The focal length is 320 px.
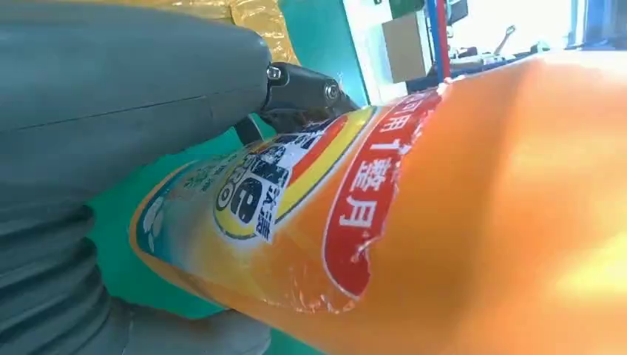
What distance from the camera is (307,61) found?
559mm

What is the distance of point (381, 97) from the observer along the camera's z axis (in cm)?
93.7

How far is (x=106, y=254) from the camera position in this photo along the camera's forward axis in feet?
0.815

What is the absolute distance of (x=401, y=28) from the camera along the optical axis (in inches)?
38.78
